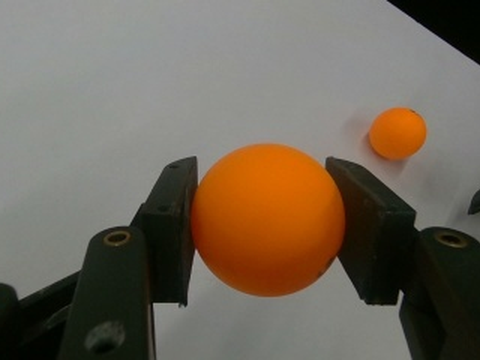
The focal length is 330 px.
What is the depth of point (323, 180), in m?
0.09
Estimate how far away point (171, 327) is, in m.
0.17
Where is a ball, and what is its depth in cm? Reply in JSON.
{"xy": [269, 219], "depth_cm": 7.8}
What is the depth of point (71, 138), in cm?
20.1
